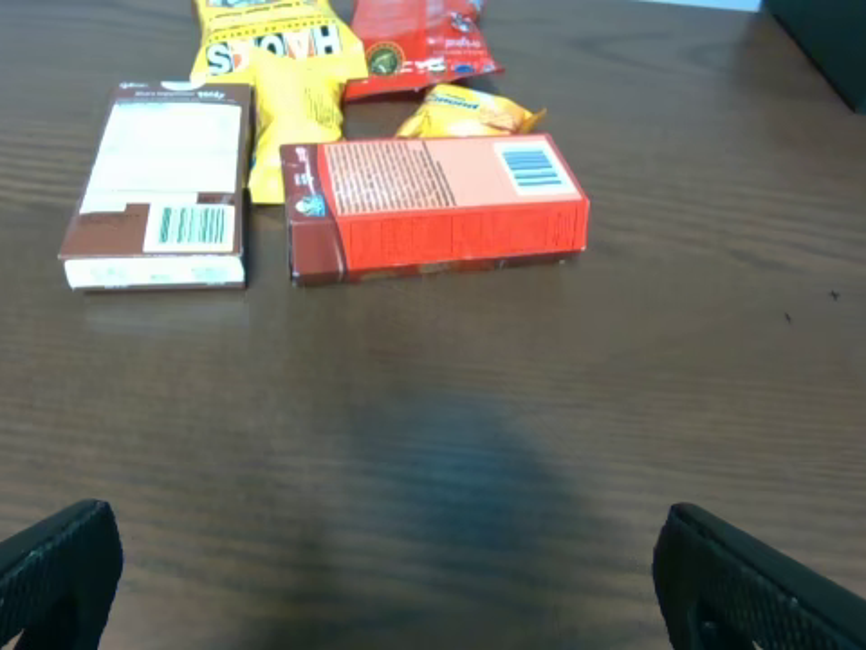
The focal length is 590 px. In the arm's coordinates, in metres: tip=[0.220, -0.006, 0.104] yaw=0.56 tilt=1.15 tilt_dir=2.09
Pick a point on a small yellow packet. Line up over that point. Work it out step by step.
Small yellow packet: at (296, 91)
Going straight down, the gripper lands: below the image
Gap right in the image ≈ -0.042 m
Gap up in the image ≈ 0.275 m
Image right, in the arm's axes = (cos(yaw), sin(yaw)) = (cos(0.56), sin(0.56)) = (0.847, 0.531)
Image up, in the arm's axes = (-sin(yaw), cos(yaw)) = (-0.531, 0.847)
Move = gap right * image right + gap up * image up = -0.042 * (0.847, 0.531) + 0.275 * (-0.531, 0.847) = (-0.182, 0.211) m
Goal = tip + move = (0.220, -0.006) + (-0.182, 0.211) = (0.038, 0.205) m
Distance to move = sqrt((-0.182)^2 + 0.211^2) = 0.279 m
Lined up already (within 0.02 m)? 0.279 >= 0.02, so no
